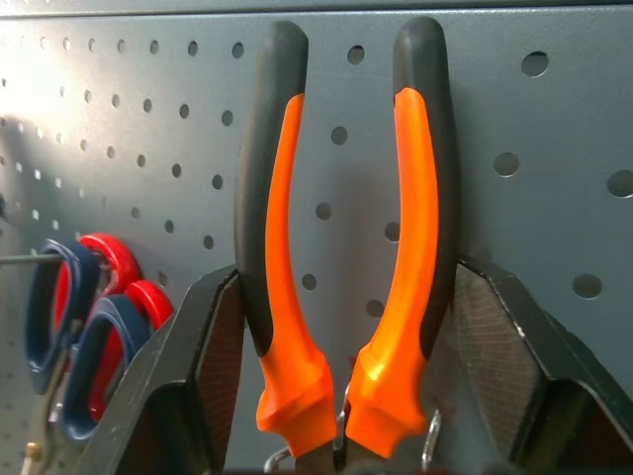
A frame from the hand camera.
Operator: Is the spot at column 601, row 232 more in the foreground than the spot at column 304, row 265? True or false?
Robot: true
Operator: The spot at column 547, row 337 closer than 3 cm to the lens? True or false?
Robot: false
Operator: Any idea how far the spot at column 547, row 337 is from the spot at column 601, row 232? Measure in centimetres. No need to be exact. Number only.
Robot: 4
